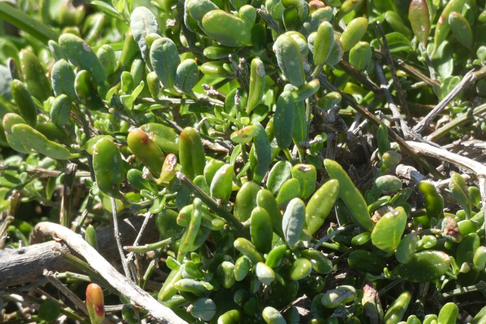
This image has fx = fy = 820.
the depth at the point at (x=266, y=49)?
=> 0.303 m
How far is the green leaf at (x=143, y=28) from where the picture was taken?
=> 0.305 m
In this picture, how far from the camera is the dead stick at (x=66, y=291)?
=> 0.311 m
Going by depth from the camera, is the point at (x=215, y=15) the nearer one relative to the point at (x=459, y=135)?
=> yes
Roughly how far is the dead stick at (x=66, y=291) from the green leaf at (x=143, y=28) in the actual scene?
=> 0.103 m
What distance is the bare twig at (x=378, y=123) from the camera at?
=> 0.308 m
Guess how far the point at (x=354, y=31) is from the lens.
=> 0.289 m
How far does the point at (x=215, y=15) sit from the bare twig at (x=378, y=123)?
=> 0.075 m
